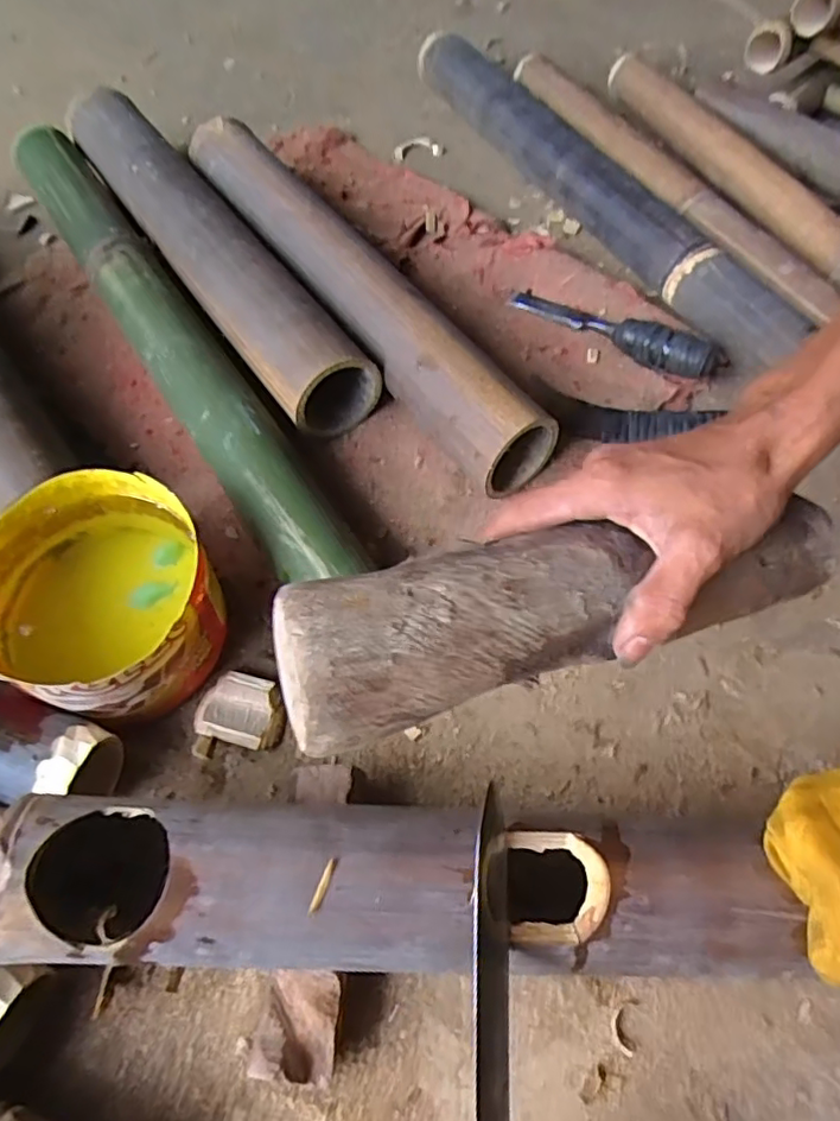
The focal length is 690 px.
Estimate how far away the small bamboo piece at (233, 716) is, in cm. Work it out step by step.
Edge pixels: (194, 713), (284, 713)
True size ≈ 6.4 cm
Size in the image = 284 − 194 = 90 px
Distance from the camera = focal length × true size ÷ size in the image = 690 × 6.4 ÷ 90 = 49.1 cm
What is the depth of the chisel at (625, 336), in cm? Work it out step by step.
Edge pixels: (510, 300), (725, 368)
True size ≈ 21.3 cm
Size in the image = √((725 − 510)² + (368 − 300)²) = 225 px
Distance from the camera = focal length × true size ÷ size in the image = 690 × 21.3 ÷ 225 = 65.3 cm
